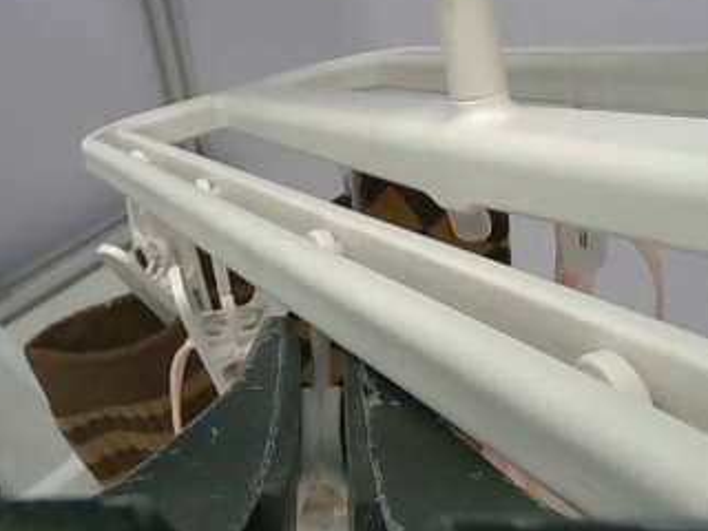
Work out how far the surface at (571, 319) is from the surface at (536, 147).
A) 6.4 cm
B) 14.0 cm
C) 1.3 cm
D) 2.9 cm
Answer: A
Pick the nearer of the surface at (571, 319) and the surface at (536, 147).
A) the surface at (571, 319)
B) the surface at (536, 147)
Answer: A
Give the depth of the surface at (394, 332) relative to the camera.
A) 2.9 cm
B) 11.2 cm
C) 5.7 cm
D) 22.1 cm
Answer: B
Farther one, the surface at (273, 12) or the surface at (463, 133)?
A) the surface at (463, 133)
B) the surface at (273, 12)
Answer: B
In this image, which is closer: the surface at (574, 445) or the surface at (9, 32)?
A) the surface at (9, 32)
B) the surface at (574, 445)
Answer: B
